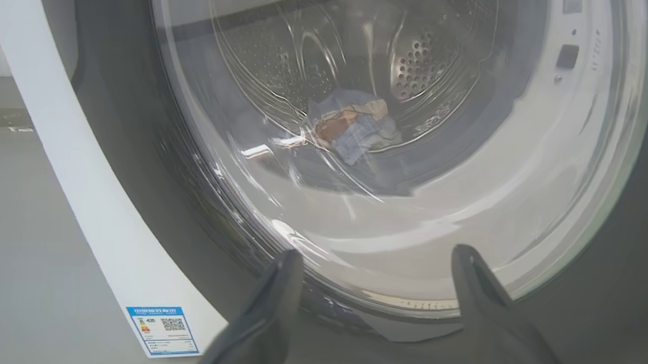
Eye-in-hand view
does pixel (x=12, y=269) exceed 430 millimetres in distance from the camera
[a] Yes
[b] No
[a] Yes

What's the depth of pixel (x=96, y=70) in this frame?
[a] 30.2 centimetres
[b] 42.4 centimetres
[a] 30.2 centimetres

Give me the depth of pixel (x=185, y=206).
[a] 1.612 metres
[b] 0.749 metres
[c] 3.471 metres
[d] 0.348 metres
[d] 0.348 metres

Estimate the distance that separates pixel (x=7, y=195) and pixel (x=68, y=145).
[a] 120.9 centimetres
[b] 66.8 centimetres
[b] 66.8 centimetres

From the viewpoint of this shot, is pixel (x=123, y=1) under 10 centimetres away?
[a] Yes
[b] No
[b] No

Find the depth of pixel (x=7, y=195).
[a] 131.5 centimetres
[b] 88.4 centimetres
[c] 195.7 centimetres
[b] 88.4 centimetres

